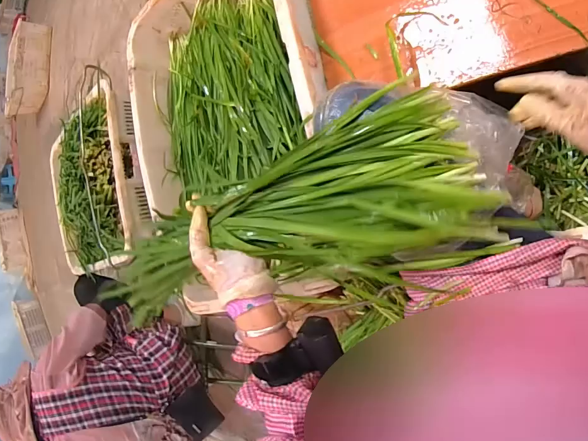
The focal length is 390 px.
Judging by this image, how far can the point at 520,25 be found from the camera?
1.302ft

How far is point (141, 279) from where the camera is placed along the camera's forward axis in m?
0.45

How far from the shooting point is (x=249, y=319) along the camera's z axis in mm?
387

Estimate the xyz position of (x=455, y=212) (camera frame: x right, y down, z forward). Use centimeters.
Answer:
(16.1, -0.7, 36.5)

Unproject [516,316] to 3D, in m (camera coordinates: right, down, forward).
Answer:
(0.190, 0.091, 0.299)

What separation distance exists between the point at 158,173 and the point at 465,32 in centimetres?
67.8

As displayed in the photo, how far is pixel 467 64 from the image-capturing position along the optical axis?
0.45 meters

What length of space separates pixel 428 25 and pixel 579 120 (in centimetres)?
28.9

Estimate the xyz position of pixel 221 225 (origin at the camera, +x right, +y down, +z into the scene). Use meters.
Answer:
(-0.078, 0.006, 0.415)

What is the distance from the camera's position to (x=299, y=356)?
0.38 m

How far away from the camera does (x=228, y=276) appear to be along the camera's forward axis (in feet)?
1.29

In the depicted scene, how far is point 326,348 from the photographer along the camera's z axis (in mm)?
380

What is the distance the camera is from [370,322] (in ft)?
2.46

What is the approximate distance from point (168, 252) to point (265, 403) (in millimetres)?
197

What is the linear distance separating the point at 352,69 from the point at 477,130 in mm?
226

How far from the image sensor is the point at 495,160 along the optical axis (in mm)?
417
